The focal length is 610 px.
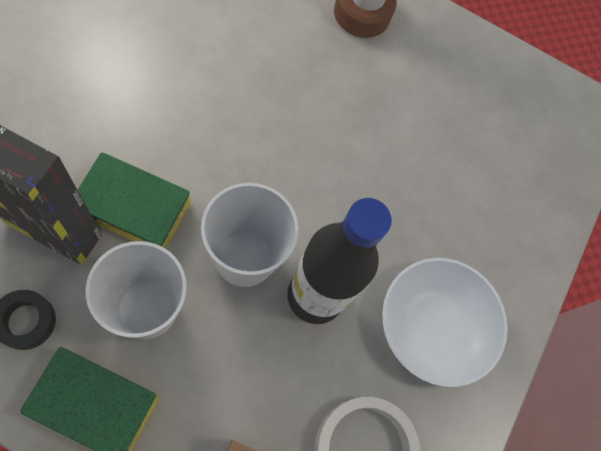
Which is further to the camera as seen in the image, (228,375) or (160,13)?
(160,13)

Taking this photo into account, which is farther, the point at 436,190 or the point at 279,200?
the point at 436,190

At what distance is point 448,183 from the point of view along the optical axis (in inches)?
27.19

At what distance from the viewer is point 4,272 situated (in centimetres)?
59.5

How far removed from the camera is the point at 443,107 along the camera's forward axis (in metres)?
0.723

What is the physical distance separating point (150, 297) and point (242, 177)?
0.525 ft

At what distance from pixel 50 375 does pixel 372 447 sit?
303 millimetres

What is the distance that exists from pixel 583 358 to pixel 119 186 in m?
0.947

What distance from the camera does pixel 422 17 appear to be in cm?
76.3

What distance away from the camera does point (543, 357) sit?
4.353 feet

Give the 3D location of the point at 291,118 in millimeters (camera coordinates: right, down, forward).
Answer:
(-10, -121, 692)

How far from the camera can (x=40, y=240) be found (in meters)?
0.590

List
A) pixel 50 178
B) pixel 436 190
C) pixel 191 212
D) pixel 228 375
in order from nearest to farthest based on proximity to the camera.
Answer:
pixel 50 178 < pixel 228 375 < pixel 191 212 < pixel 436 190

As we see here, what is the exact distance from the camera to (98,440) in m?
0.525

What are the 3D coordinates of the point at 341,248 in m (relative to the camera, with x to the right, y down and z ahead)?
(0.030, 0.017, 0.444)

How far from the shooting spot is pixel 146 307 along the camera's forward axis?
1.960 feet

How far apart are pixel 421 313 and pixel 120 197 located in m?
0.326
